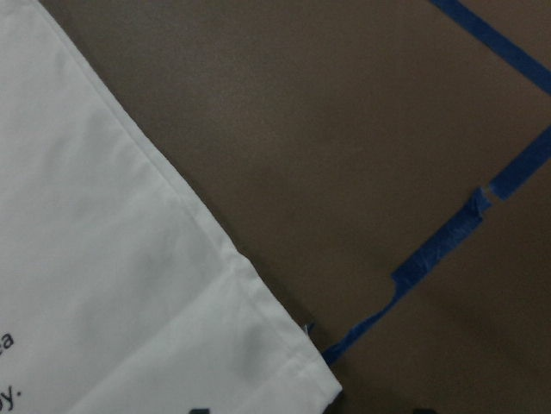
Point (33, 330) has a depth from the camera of 18.1 cm.
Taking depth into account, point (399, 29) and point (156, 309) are 18.2 cm apart.
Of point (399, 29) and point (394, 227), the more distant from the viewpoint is point (399, 29).
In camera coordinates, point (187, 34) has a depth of 22.0 cm.
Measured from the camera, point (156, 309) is 17.7 cm away.
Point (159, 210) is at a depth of 19.0 cm.
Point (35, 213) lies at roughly 19.8 cm from the camera.
